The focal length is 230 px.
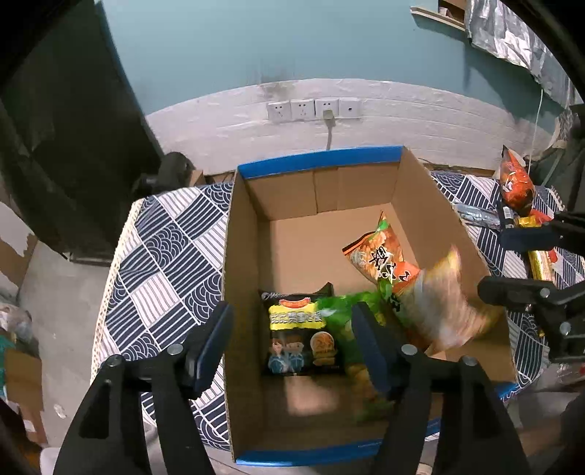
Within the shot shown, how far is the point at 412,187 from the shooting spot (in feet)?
0.836

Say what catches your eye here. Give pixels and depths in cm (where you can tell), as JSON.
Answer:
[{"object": "cardboard box", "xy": [241, 278], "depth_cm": 21.8}, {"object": "orange-and-green bag", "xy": [380, 256], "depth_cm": 22.7}, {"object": "black packet", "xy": [300, 336], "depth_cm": 21.0}, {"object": "green bag", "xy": [347, 322]}]

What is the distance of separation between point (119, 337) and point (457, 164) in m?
1.349

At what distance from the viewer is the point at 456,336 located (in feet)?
0.415

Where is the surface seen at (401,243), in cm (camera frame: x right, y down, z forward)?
(15.9, -0.5, 29.7)

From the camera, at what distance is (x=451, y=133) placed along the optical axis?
69.5 centimetres

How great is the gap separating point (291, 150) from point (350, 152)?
26.15 inches

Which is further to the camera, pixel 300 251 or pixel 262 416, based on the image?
pixel 300 251

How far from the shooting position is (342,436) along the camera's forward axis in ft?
0.547

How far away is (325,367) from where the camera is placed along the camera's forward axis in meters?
0.199

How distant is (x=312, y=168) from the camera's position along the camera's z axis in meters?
0.277

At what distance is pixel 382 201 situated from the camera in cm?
32.9

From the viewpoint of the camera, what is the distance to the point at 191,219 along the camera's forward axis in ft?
1.205

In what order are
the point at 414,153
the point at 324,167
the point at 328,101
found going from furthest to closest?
the point at 414,153 > the point at 328,101 > the point at 324,167

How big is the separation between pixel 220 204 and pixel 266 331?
0.785 feet

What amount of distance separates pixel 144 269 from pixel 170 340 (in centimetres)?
13.5

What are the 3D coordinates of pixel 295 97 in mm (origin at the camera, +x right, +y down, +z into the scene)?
(14, -521, 657)

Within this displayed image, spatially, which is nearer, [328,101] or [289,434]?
[289,434]
